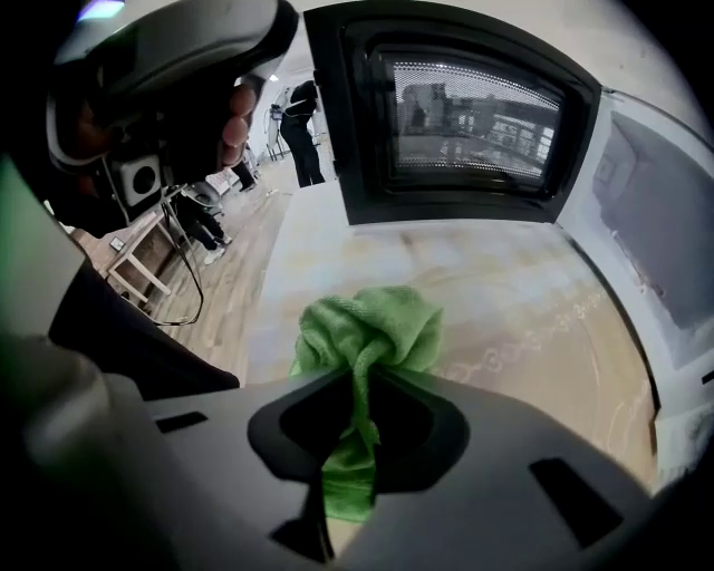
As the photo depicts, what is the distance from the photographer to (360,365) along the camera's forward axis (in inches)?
4.07

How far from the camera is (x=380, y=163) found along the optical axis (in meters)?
0.157

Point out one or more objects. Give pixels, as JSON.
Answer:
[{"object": "pale table", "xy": [523, 279]}]

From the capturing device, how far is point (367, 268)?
0.185 metres

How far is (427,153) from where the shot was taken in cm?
15.0

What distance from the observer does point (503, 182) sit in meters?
0.158

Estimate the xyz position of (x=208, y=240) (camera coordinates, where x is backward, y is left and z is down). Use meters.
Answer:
(-1.663, 1.882, -0.535)

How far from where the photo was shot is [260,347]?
14.4 centimetres

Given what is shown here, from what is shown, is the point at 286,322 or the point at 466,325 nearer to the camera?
the point at 466,325

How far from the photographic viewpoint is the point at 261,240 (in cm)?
175.1

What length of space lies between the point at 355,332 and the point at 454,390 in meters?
0.070

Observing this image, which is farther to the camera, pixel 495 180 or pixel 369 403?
pixel 495 180

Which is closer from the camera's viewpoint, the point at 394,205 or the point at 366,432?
the point at 366,432

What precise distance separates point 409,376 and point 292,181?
3596mm

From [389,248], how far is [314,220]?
0.144 meters

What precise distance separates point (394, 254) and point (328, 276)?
7.9 cm

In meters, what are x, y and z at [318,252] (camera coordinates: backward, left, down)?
(-0.213, 0.052, -0.040)

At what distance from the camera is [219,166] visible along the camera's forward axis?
0.250 feet
